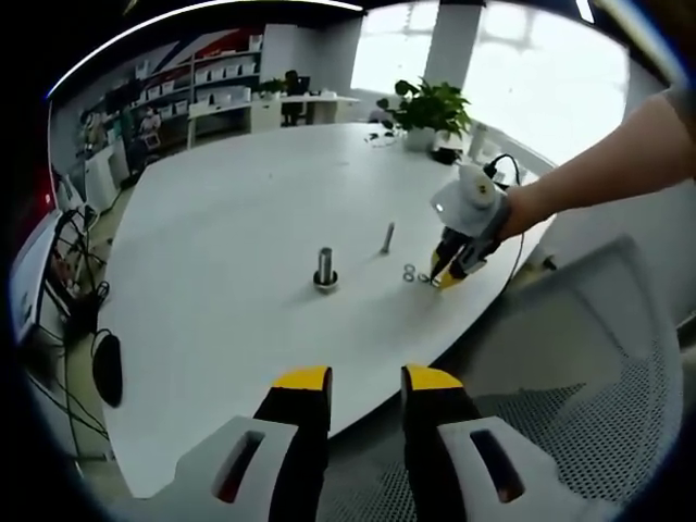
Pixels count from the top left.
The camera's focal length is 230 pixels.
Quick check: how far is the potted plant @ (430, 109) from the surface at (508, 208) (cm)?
about 81.0 cm
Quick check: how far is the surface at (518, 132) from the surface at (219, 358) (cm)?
about 292.8 cm
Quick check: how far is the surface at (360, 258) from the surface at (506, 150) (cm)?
about 258.5 cm
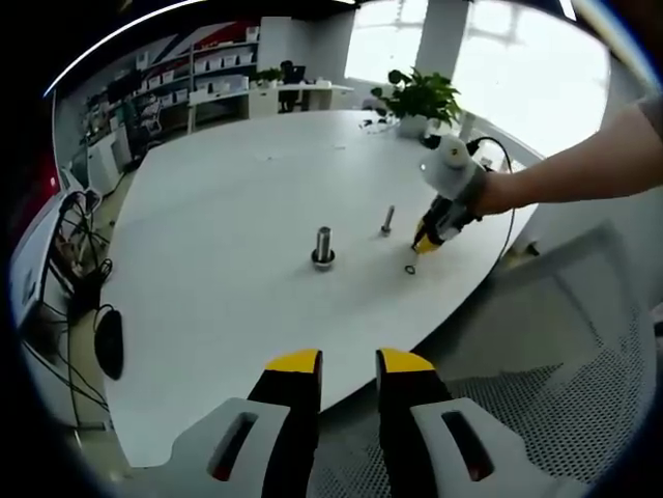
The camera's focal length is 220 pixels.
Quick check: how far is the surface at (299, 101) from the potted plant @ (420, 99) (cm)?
about 326.2 cm
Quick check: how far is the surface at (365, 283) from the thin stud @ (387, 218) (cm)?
about 13.3 cm
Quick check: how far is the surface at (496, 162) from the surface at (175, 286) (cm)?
about 153.2 cm
